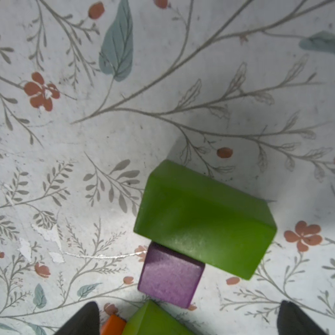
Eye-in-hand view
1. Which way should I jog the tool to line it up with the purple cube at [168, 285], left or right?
Compared with the jaws, the purple cube at [168, 285] is off to the left.
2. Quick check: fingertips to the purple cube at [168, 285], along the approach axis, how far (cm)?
The fingertips would draw level with the purple cube at [168, 285] after a forward move of 2cm.
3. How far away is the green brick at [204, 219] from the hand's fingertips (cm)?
The distance from the fingertips to the green brick at [204, 219] is 4cm.
